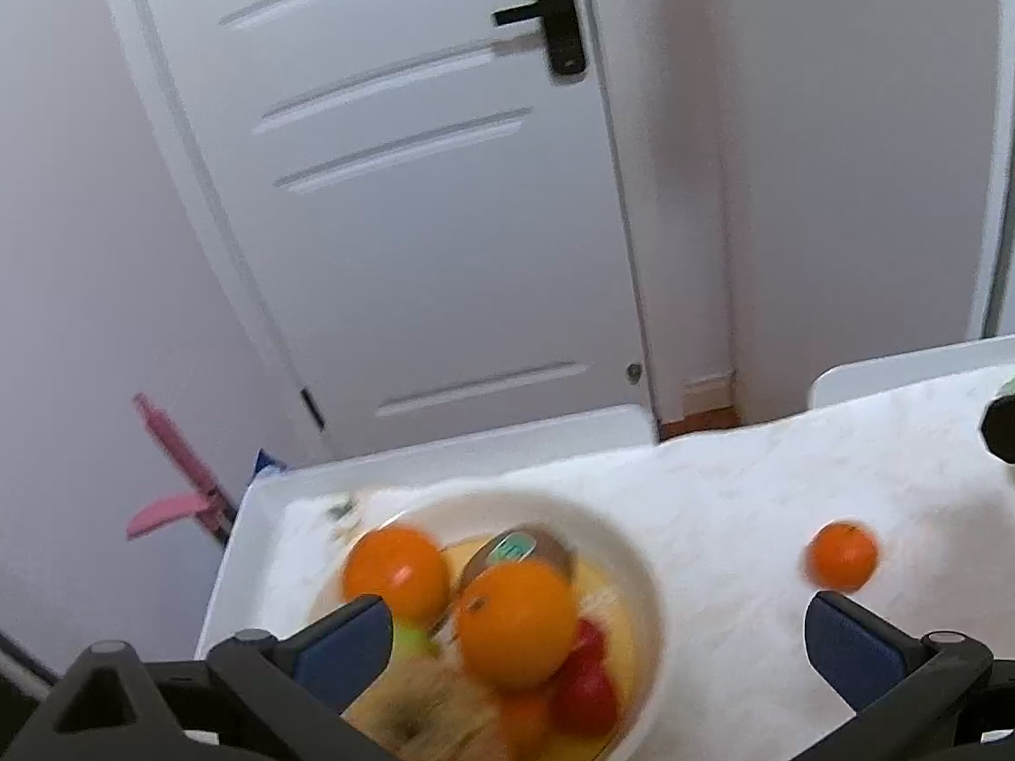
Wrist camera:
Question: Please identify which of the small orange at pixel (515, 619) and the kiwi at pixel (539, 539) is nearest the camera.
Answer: Looks like the small orange.

